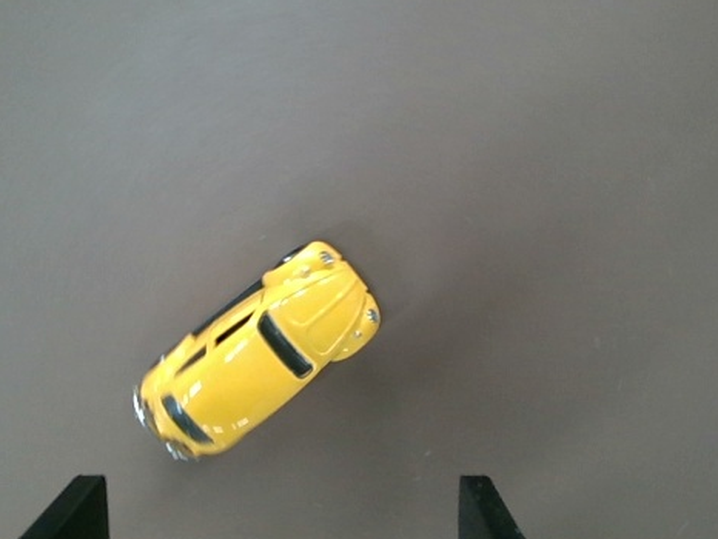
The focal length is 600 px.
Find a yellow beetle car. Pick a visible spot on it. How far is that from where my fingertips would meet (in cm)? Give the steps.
Where the fingertips would meet: pixel (284, 486), depth ≈ 16.4 cm
Yellow beetle car: pixel (305, 316), depth ≈ 23.3 cm
Ahead = object depth - fingertip depth = 23.3 - 16.4 = 6.9 cm
Right of the fingertips ≈ 0.4 cm
Down from the fingertips ≈ -4.1 cm
Total distance = sqrt(ahead^2 + right^2 + down^2) = sqrt(6.9^2 + 0.4^2 + (-4.1)^2) = 8.0 cm
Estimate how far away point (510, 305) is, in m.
0.263
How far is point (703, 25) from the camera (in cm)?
24.6
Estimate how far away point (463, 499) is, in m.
0.144
